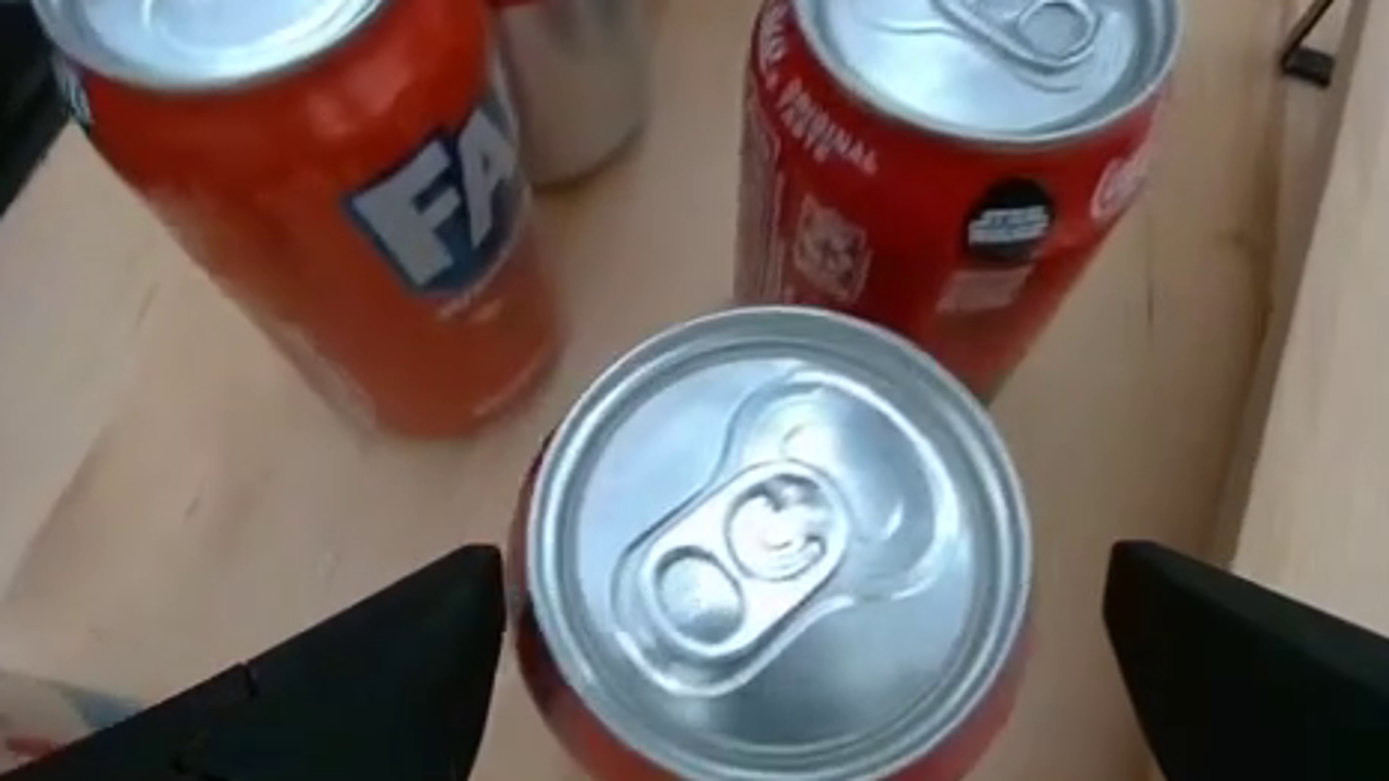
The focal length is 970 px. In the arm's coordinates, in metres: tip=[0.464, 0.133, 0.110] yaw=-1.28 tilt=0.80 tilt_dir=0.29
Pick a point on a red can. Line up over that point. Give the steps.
Red can: pixel (770, 561)
Spot straight below the gripper: (819, 575)
Error right in the picture ≈ -0.006 m
Error up in the picture ≈ 0.000 m
Picture right, in the arm's axes = (cos(yaw), sin(yaw)) = (cos(-1.28), sin(-1.28)) = (0.287, -0.958)
Picture up, in the arm's axes = (-sin(yaw), cos(yaw)) = (0.958, 0.287)
Move = error right × picture right + error up × picture up = -0.006 × (0.287, -0.958) + 0.000 × (0.958, 0.287) = (-0.002, 0.006) m
New position = tip + move = (0.464, 0.133) + (-0.002, 0.006) = (0.462, 0.139) m
Distance to move = √((-0.002)² + 0.006²) = 0.006 m
Lined up to begin with (within 0.02 m)? 0.006 < 0.02, so yes
